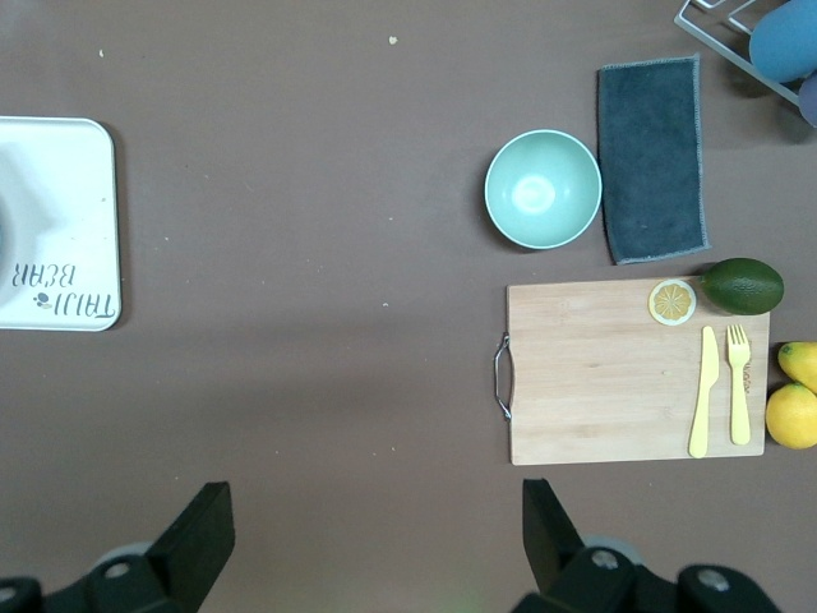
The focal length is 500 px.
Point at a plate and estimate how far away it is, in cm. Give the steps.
Pixel: (58, 181)
Endpoints: (60, 119), (60, 330)
Apparent span = 330 - 119 = 211 px
Actual span ≈ 26.5 cm
Distance from the camera = focal length × actual span / apparent span = 500 × 26.5 / 211 = 62.8 cm
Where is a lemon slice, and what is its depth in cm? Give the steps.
Pixel: (673, 300)
Endpoints: (649, 302), (696, 302)
Apparent span = 696 - 649 = 47 px
Actual span ≈ 5.9 cm
Distance from the camera = focal length × actual span / apparent span = 500 × 5.9 / 47 = 62.8 cm
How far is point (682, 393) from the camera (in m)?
0.633
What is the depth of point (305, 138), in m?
0.608
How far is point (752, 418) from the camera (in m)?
0.636
